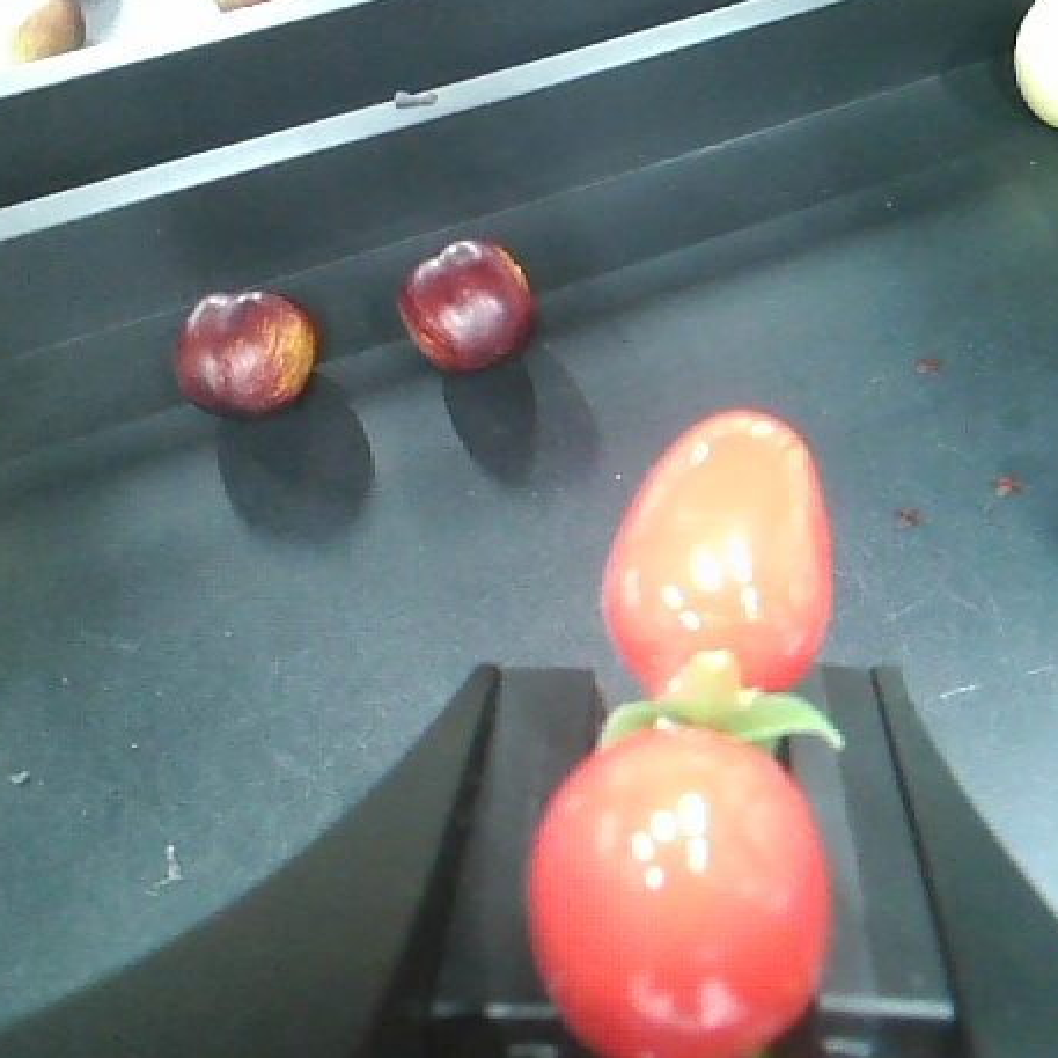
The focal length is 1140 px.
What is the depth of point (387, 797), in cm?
9.3
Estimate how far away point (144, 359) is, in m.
0.589
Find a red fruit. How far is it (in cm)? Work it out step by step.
Pixel: (677, 876)
Endpoints: (529, 893), (829, 893)
Apparent span = 829 - 529 = 300 px
Physical span ~ 2.1 cm
Depth = focal length * physical span / apparent span = 1140 * 2.1 / 300 = 8.0 cm
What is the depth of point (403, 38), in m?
0.670
